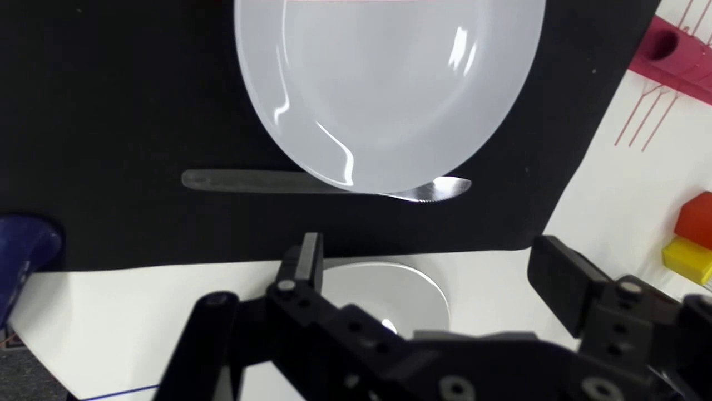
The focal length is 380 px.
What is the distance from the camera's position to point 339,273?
0.889 feet

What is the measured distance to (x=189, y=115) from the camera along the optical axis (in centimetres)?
20.3

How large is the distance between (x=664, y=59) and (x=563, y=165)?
0.112 meters

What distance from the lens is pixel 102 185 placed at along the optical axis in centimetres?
20.0

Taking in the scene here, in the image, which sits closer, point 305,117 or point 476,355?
point 476,355

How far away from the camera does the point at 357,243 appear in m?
0.294

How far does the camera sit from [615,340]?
0.087m

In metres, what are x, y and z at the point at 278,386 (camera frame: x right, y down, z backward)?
(-0.061, 0.158, -0.323)

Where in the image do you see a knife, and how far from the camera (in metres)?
(251, 182), 0.232 metres

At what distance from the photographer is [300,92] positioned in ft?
0.705

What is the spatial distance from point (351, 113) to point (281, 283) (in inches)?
5.75

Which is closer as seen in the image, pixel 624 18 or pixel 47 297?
pixel 47 297

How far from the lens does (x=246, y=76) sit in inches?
7.47

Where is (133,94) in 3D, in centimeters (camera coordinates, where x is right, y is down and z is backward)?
(-10.7, -5.2, -18.8)

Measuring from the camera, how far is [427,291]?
32.7 centimetres

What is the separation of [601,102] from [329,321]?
34.9 centimetres

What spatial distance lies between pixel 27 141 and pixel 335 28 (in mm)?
161

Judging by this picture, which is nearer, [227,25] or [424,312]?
[227,25]
